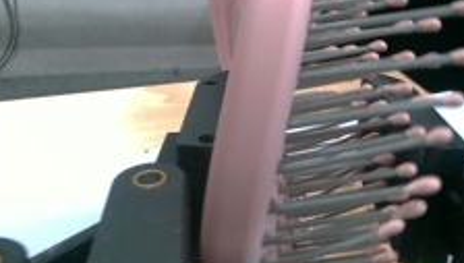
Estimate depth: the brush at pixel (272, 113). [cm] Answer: 6.5 centimetres.
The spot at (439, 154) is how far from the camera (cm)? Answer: 8.1 centimetres.
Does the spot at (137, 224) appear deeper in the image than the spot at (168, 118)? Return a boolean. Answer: False
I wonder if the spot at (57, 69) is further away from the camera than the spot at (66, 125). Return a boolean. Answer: True
